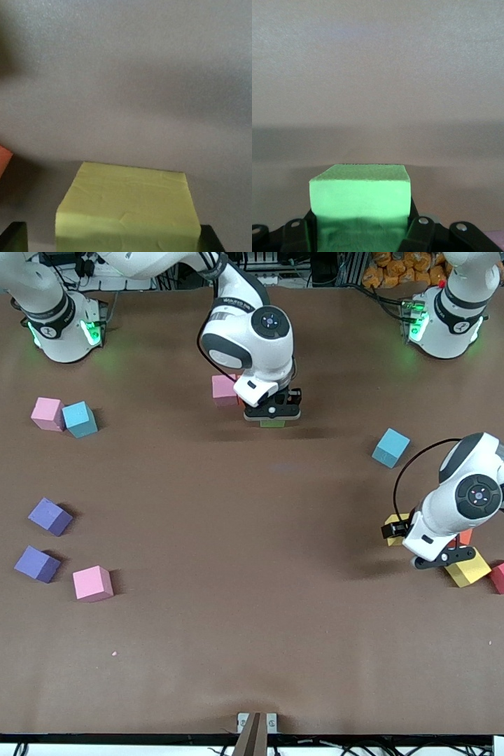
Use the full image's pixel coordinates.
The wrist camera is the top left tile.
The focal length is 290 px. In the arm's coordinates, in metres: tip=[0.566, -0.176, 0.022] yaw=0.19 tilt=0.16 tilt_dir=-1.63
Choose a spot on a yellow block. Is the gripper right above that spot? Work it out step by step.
Yellow block: pixel (126, 235)
Where the gripper would land: (112, 239)
Gap right in the image ≈ 0.010 m
Gap up in the image ≈ 0.024 m
Image right, in the arm's axes = (cos(yaw), sin(yaw)) = (cos(0.19), sin(0.19)) = (0.982, 0.189)
Image up, in the arm's axes = (-sin(yaw), cos(yaw)) = (-0.189, 0.982)
Move = gap right × image right + gap up × image up = 0.010 × (0.982, 0.189) + 0.024 × (-0.189, 0.982) = (0.005, 0.025) m
Goal = tip + move = (0.566, -0.176) + (0.005, 0.025) = (0.571, -0.151) m
Length of the move = √(0.005² + 0.025²) = 0.025 m
Lined up (within 0.02 m)? 0.025 ≥ 0.02, so no
